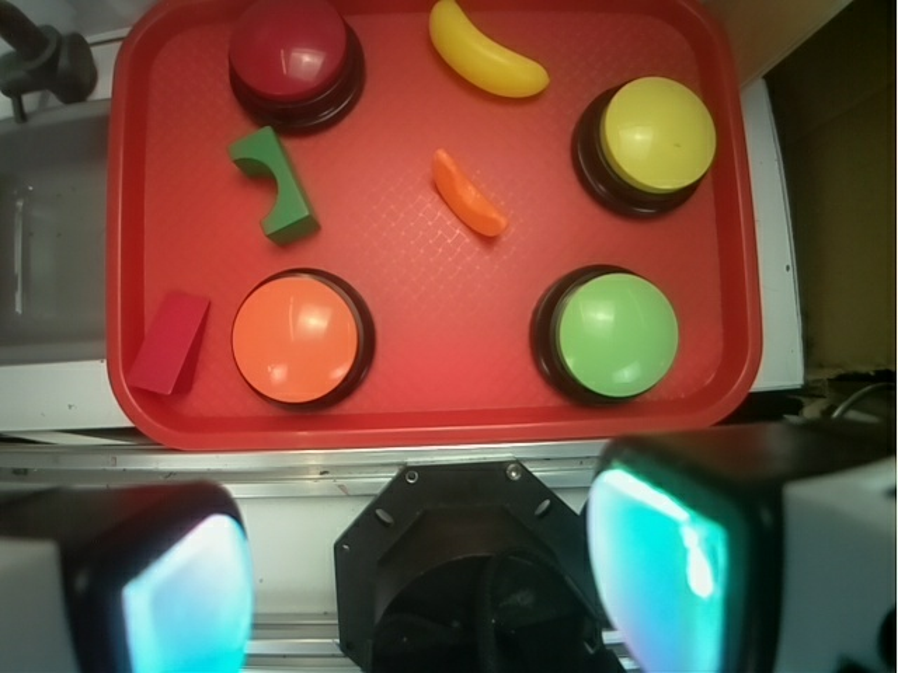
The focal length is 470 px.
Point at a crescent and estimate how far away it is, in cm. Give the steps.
Pixel: (470, 195)
Edges: (432, 163), (498, 236)
Size in pixels = sqrt((498 - 432)**2 + (236 - 163)**2) = 98 px
Actual size ~ 6.2 cm
Distance from the camera = focal length * actual size / size in pixels = 470 * 6.2 / 98 = 29.7 cm
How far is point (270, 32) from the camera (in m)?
0.27
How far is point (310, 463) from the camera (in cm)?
29.1
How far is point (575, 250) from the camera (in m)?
0.30
